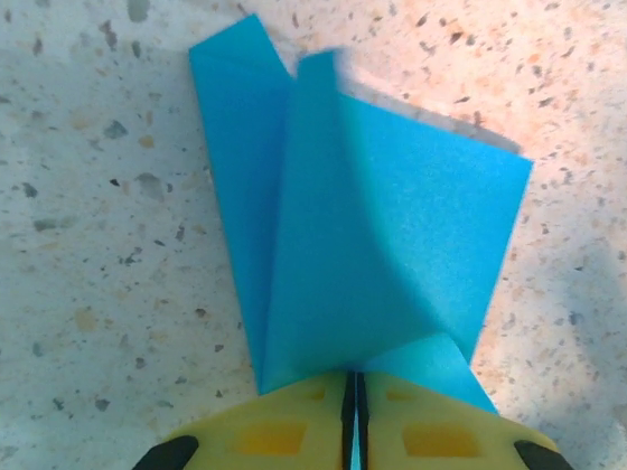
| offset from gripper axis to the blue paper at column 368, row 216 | 0.2 cm to the right, 3.6 cm up. |
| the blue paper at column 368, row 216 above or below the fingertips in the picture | Above. |
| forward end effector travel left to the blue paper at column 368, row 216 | 1.2 cm. |
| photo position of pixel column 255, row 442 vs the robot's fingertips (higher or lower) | Lower. |
